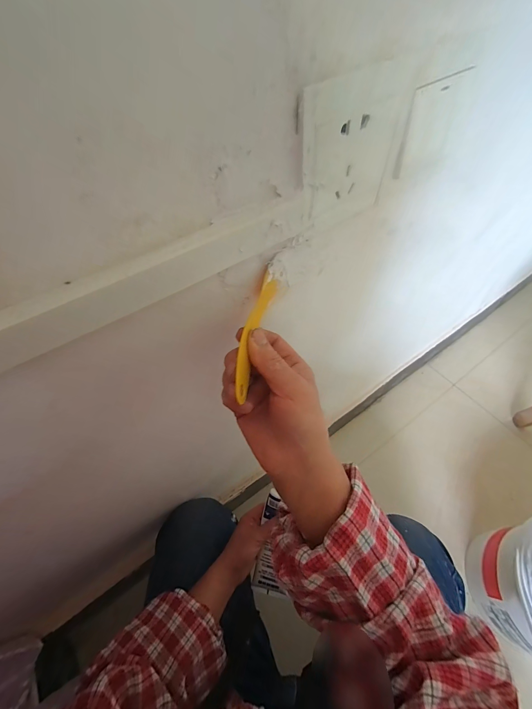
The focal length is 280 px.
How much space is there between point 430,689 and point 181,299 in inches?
11.43

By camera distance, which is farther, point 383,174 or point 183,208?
point 383,174

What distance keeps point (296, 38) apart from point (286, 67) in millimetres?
10

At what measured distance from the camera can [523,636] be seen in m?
0.47

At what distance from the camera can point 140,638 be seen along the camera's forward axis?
32.2cm

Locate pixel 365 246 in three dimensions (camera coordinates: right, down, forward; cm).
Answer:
(10.1, -10.9, 27.9)

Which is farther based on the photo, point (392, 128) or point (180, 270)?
point (392, 128)

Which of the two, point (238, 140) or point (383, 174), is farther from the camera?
point (383, 174)

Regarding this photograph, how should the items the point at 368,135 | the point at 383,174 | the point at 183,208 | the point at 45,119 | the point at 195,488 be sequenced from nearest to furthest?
the point at 45,119 < the point at 183,208 < the point at 368,135 < the point at 383,174 < the point at 195,488

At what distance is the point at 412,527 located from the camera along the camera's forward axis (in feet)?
1.48

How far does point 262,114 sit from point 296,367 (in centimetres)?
16.0

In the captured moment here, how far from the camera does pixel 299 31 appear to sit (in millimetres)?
127

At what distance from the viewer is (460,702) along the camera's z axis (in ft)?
0.58

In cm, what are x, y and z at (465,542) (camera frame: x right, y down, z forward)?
(46.4, 43.8, 64.5)

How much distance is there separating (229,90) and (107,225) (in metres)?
0.08

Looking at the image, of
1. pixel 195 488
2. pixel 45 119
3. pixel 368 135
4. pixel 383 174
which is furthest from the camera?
pixel 195 488

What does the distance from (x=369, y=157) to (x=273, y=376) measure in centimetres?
17.0

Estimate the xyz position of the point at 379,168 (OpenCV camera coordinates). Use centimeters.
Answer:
(8.6, -14.1, 21.0)

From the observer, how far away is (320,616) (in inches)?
8.85

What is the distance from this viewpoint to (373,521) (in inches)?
8.23

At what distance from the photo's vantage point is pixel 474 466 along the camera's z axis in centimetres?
71.9

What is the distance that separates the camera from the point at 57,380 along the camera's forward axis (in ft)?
0.57

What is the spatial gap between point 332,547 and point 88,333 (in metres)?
0.21
